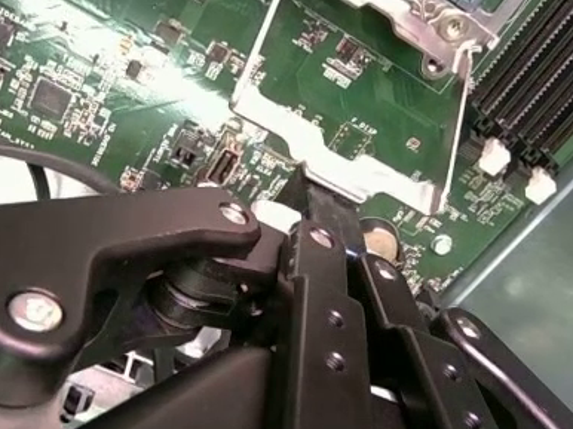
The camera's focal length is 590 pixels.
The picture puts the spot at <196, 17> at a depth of 18 cm.
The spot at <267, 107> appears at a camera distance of 19 cm.
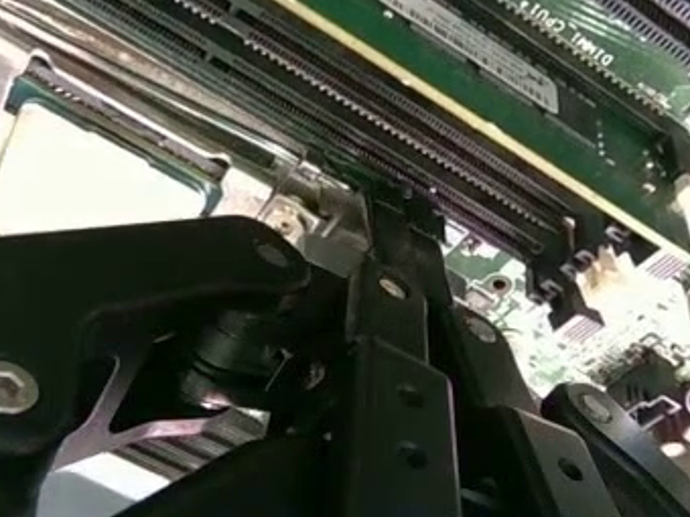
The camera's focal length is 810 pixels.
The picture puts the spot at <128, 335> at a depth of 9 cm.
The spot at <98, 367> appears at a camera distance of 9 cm.
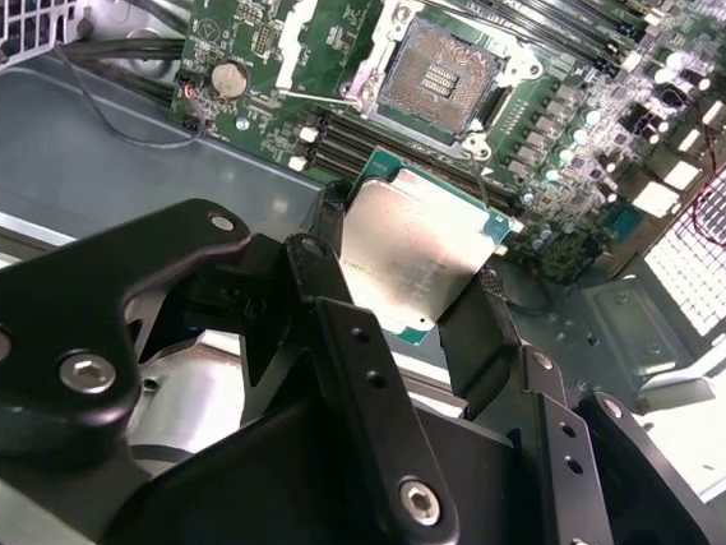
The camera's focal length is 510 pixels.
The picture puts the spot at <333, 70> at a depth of 30 cm.
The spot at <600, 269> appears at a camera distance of 35 cm.
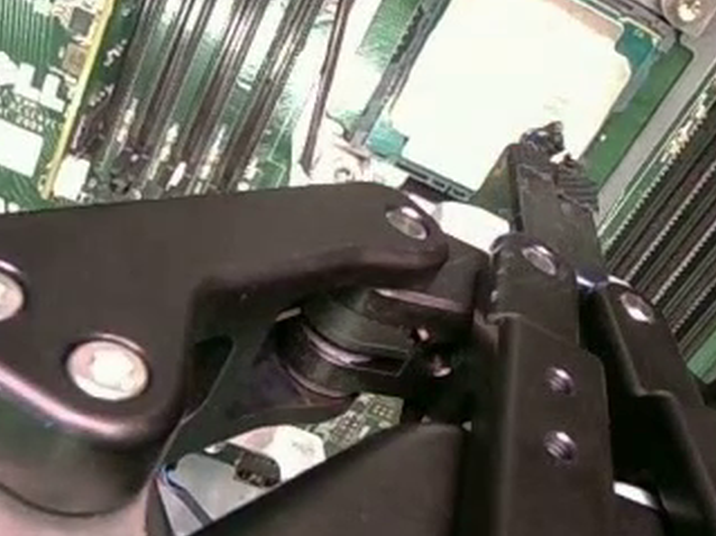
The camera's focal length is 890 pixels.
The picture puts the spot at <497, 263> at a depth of 12 cm.
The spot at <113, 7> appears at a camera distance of 16 cm.
